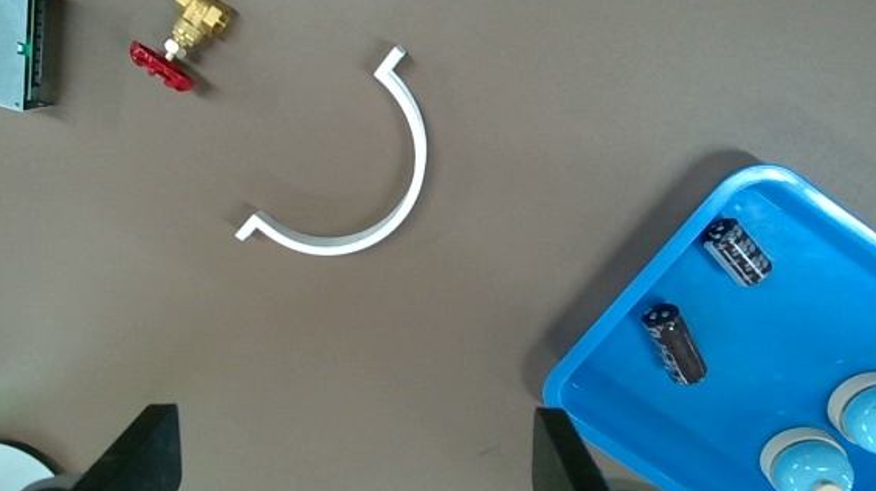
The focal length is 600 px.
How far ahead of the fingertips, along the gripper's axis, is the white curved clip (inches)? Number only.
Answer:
12.7
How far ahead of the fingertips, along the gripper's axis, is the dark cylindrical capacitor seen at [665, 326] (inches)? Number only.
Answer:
11.8
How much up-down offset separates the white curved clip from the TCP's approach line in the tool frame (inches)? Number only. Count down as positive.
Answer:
-0.3
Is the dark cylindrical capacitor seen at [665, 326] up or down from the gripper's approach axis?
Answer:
down
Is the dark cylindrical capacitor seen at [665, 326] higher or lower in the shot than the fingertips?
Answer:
higher
